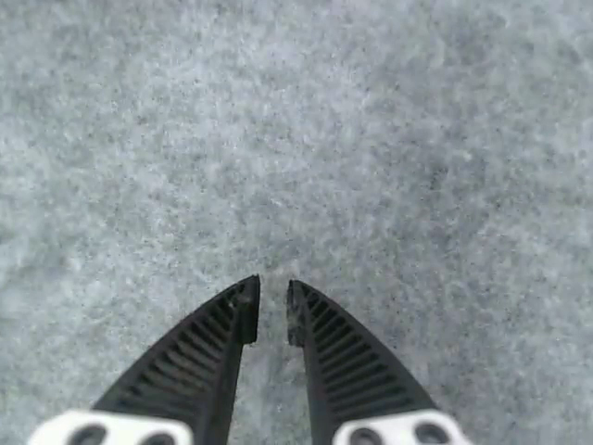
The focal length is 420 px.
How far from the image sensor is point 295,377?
0.456 ft

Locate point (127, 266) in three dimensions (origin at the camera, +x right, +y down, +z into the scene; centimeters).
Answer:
(-6.1, 1.5, 14.3)

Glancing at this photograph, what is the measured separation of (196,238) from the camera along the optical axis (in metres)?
0.144

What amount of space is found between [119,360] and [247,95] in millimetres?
101

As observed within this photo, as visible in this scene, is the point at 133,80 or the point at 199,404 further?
the point at 133,80

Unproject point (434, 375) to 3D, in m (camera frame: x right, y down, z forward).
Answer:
(0.043, 0.050, 0.140)

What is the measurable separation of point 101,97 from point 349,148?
0.297ft

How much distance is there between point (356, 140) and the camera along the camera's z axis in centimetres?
14.7

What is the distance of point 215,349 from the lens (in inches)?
3.80

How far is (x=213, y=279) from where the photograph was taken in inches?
5.61

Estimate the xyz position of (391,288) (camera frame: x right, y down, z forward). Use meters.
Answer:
(0.029, 0.022, 0.142)

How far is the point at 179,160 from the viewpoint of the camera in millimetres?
147

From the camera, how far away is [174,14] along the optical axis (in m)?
0.154

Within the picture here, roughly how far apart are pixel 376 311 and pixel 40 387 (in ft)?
0.379

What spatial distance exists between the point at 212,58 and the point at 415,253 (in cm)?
10.0

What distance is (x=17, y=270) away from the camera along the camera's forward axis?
0.144 metres

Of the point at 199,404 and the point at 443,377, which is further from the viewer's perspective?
the point at 443,377

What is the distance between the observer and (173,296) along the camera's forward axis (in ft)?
0.466

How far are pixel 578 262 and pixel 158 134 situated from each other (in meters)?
0.152

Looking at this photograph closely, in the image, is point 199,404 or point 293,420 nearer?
point 199,404

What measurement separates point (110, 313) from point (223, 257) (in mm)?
42
